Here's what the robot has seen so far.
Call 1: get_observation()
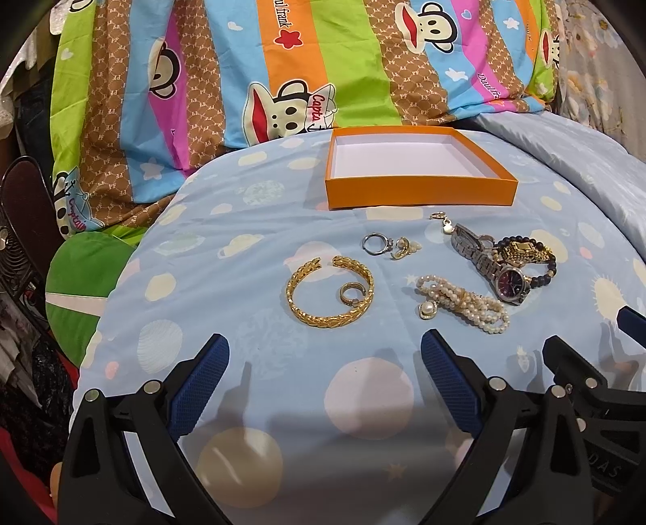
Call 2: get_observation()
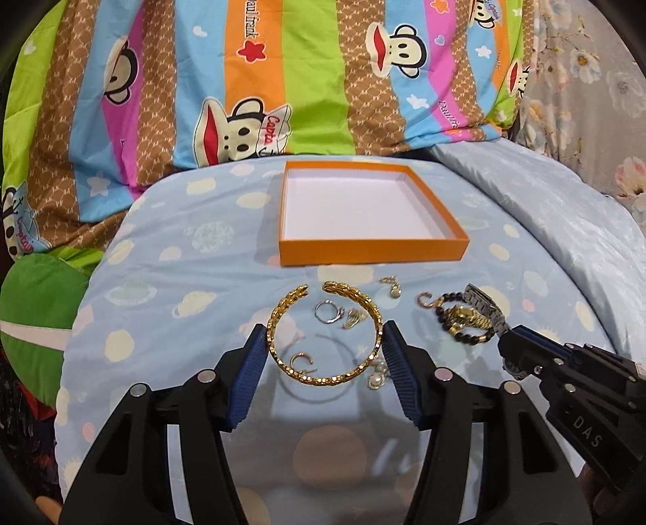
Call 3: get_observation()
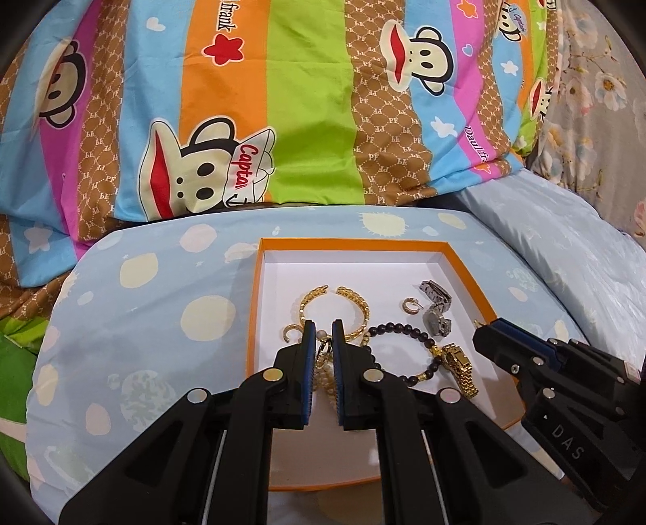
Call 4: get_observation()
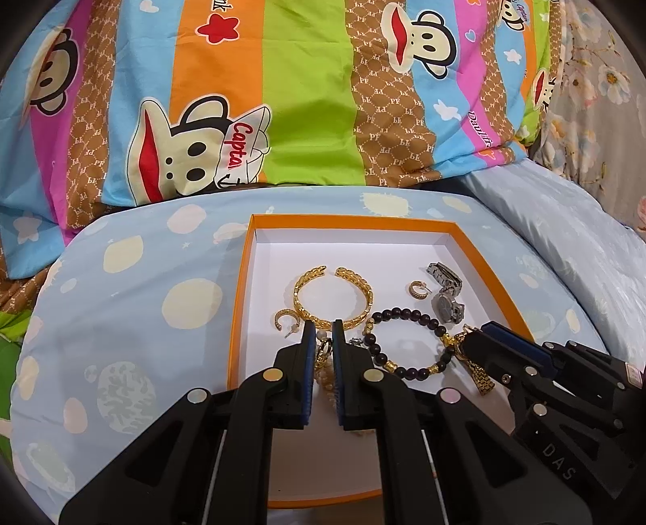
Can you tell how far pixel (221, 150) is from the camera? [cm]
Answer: 29.8 centimeters
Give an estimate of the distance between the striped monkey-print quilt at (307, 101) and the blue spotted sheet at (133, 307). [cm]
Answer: 33.1 centimeters
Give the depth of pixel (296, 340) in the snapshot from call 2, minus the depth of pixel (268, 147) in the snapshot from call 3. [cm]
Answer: -14.8 centimeters
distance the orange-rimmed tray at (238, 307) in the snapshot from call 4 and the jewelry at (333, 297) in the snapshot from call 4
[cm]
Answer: 7.4 centimeters
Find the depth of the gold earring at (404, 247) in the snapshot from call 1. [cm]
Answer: 18.9 centimeters
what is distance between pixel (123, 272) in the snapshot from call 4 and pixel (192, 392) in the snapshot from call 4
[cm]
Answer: 18.3 centimeters
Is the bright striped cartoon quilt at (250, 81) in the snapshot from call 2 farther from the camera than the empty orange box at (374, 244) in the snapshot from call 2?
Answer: yes
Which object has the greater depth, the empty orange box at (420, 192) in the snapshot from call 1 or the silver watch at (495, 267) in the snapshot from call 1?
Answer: the empty orange box
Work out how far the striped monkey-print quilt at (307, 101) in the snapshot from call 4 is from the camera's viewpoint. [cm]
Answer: 30.3 centimeters
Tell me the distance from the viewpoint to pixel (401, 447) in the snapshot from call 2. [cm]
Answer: 12.8 centimeters
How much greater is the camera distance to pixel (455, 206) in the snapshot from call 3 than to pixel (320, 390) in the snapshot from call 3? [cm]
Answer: 27.1 centimeters
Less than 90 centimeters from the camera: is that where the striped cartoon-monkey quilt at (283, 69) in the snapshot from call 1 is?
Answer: yes
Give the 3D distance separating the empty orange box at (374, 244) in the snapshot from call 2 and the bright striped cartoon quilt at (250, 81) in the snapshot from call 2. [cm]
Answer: 45.5 centimeters
